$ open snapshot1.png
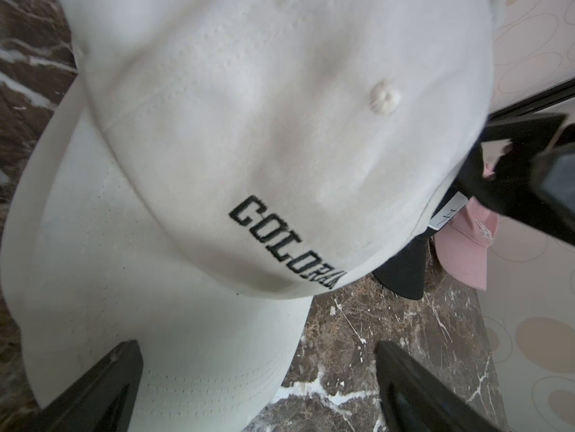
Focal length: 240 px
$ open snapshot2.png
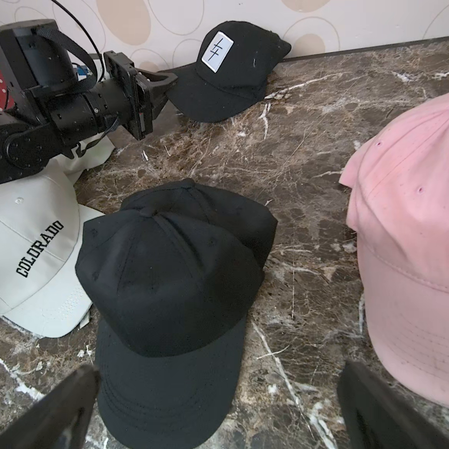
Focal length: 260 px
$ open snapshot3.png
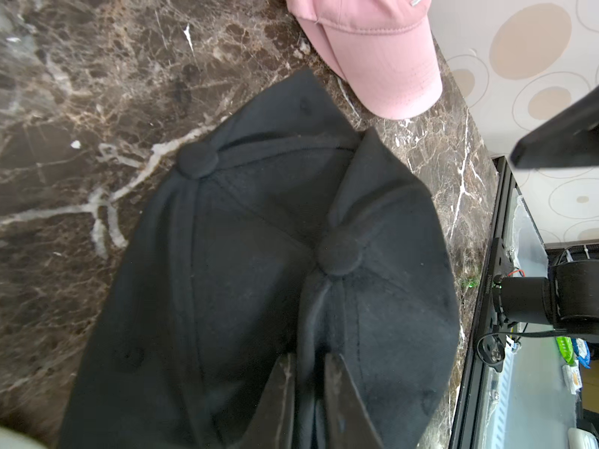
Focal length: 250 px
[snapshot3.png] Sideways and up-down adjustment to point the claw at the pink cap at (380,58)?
right 2.7 inches; up 4.4 inches
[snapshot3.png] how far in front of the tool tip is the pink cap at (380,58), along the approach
approx. 8.6 inches
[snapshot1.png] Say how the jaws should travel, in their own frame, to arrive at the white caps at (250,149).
left 0.1 inches; up 2.8 inches; forward 0.8 inches
